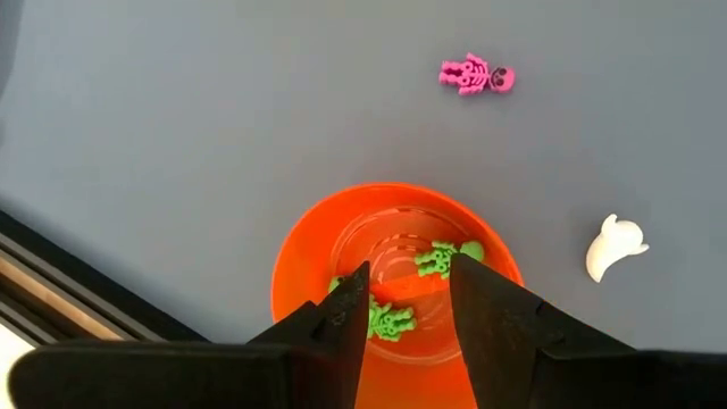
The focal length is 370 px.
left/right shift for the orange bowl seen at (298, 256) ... left 0.045 meters
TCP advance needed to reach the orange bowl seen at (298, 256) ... 0.068 meters
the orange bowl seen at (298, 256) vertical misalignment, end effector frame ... down 0.030 meters
